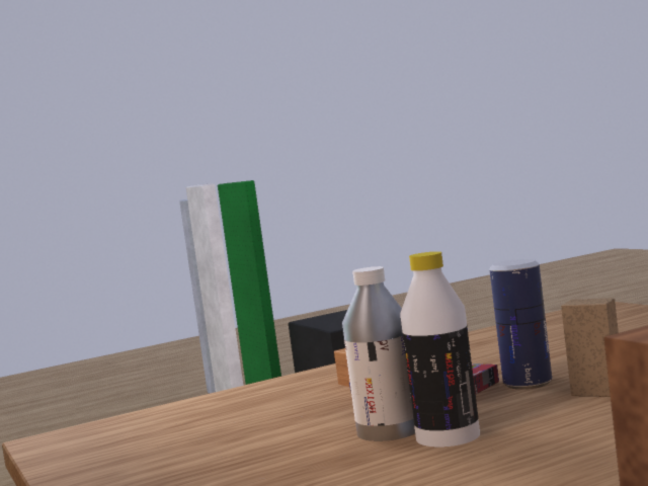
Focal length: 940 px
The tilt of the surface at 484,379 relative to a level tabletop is 90°.
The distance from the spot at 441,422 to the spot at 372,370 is 3.3 inches.
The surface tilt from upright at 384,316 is 30°.
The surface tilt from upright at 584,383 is 0°.
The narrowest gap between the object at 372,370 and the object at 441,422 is 0.2 inches.
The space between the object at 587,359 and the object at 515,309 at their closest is 1.4 inches.
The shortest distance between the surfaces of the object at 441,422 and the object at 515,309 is 5.0 inches.
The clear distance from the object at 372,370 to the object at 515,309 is 5.3 inches.
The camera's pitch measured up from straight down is 85°.
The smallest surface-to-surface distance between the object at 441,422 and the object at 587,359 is 5.0 inches.
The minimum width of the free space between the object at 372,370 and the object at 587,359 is 6.3 inches.
